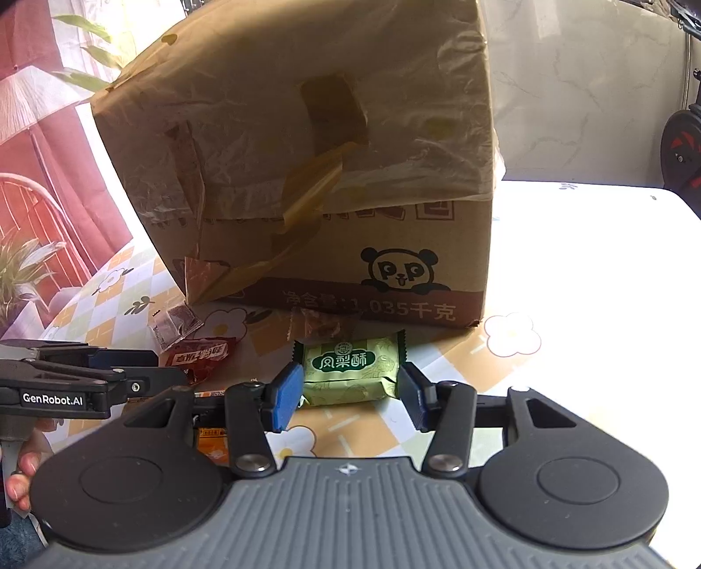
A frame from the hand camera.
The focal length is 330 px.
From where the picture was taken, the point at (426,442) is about 6 in away.
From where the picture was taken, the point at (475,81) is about 4 in away.
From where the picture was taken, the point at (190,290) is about 7 in away.
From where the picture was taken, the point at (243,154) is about 7 in away.
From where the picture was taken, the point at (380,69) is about 5 in away.
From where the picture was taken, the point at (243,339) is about 10 in away.
